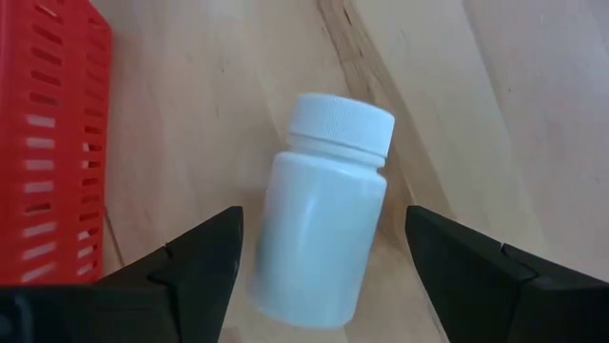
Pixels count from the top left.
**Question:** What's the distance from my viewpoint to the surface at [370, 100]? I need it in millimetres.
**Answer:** Somewhere near 129 mm.

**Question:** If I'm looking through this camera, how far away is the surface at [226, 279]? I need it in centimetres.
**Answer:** 8.7 cm from the camera.

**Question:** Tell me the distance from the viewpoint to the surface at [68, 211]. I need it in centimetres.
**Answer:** The surface at [68, 211] sits about 11.1 cm away.

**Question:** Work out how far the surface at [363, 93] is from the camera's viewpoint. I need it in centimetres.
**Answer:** Estimated at 12.9 cm.

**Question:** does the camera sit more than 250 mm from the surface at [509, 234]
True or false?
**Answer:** false

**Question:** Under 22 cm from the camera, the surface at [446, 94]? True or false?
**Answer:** true

